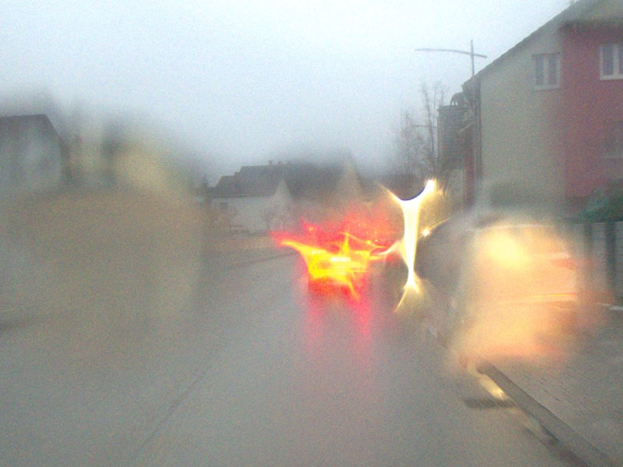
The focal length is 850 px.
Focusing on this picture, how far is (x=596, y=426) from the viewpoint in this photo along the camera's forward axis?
22.4 ft

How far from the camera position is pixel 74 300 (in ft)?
54.6

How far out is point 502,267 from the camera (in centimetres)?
1299

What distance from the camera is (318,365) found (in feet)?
33.2

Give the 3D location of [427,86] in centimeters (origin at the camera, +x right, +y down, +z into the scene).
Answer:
(342, -416, 2515)

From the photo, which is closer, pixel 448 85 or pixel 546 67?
pixel 448 85

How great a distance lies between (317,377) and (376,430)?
2.43 meters

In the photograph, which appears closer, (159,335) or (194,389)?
(194,389)

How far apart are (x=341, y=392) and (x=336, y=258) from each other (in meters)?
14.5

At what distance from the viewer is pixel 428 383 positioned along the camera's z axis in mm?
9034

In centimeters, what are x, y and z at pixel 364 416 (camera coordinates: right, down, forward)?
(45, 150, 733)

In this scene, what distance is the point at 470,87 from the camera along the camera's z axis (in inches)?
1327

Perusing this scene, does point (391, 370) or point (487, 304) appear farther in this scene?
point (487, 304)

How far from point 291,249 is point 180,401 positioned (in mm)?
14845

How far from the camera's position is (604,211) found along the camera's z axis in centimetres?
1845

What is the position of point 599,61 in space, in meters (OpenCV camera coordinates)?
(10.56, -6.01, 31.13)

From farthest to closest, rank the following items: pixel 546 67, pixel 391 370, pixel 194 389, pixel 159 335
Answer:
pixel 546 67 > pixel 159 335 > pixel 391 370 > pixel 194 389

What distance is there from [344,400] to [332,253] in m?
14.9

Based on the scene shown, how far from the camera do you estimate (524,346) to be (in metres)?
12.8

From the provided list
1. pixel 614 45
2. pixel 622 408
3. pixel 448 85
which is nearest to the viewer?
pixel 622 408

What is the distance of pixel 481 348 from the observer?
505 inches

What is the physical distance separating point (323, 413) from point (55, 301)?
1009 centimetres

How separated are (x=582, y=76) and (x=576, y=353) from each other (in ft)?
74.4
